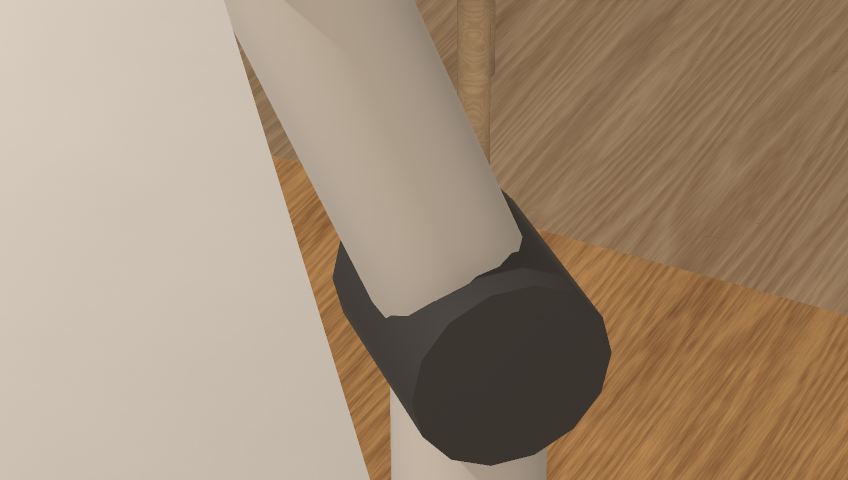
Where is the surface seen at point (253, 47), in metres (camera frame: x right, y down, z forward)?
(-0.059, -0.066, 1.021)

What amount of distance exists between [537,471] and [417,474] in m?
0.048

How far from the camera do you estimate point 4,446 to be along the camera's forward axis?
1.894 feet

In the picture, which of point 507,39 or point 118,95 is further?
point 507,39

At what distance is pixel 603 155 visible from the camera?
2797 millimetres

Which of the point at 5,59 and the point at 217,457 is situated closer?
the point at 217,457

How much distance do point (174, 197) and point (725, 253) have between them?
6.670ft

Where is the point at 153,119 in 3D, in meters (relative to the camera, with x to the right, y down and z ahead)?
(-0.062, -0.028, 0.679)

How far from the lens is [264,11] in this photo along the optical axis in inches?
39.41

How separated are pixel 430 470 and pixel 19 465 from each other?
57.7 centimetres

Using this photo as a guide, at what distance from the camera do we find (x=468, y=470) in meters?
1.137

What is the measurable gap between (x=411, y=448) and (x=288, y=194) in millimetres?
437

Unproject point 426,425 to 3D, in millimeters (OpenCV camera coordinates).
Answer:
(1, 69, 1097)

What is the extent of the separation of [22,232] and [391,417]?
0.529m

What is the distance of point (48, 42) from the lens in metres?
0.709

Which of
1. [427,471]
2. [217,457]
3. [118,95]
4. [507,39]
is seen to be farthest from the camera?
[507,39]

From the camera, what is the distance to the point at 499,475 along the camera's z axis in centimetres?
114.1

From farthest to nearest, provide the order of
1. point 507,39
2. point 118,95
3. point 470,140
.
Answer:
point 507,39
point 470,140
point 118,95

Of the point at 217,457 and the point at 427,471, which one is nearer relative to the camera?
the point at 217,457

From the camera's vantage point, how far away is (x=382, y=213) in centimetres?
105.9

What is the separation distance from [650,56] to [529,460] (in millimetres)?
1832

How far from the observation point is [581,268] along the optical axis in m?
1.504

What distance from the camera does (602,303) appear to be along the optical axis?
147.8cm
